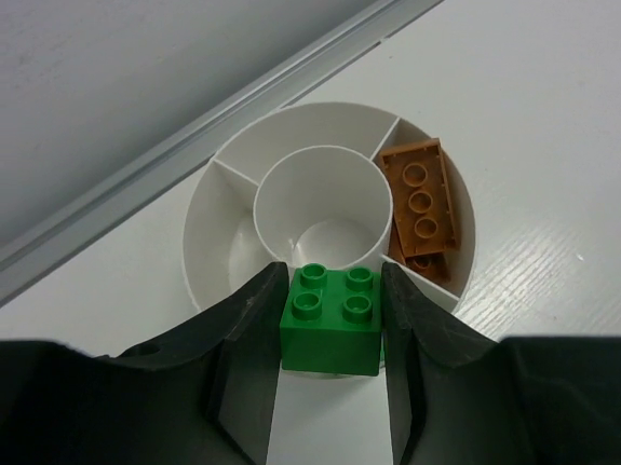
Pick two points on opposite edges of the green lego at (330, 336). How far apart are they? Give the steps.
Actual span ≈ 3.3 cm
Endpoints: (328, 372), (334, 271)
Span in the image = √((334 - 328)² + (372 - 271)²) = 101 px
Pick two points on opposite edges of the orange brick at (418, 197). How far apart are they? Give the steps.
Actual span ≈ 6.1 cm
Endpoints: (409, 145), (429, 254)
Span in the image = √((429 - 409)² + (254 - 145)²) = 111 px
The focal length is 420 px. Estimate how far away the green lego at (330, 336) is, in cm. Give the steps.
Distance from the camera = focal length · actual span / span in the image = 420 · 3.3 / 101 = 13.7 cm
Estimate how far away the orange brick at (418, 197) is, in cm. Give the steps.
Distance from the camera = focal length · actual span / span in the image = 420 · 6.1 / 111 = 23.1 cm
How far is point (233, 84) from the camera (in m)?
0.391
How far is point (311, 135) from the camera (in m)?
0.250
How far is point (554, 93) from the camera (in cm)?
34.1
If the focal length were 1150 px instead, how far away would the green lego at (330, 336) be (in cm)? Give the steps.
Distance from the camera = focal length · actual span / span in the image = 1150 · 3.3 / 101 = 37.6 cm
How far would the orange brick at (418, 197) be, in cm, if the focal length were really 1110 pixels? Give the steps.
Distance from the camera = focal length · actual span / span in the image = 1110 · 6.1 / 111 = 61.0 cm
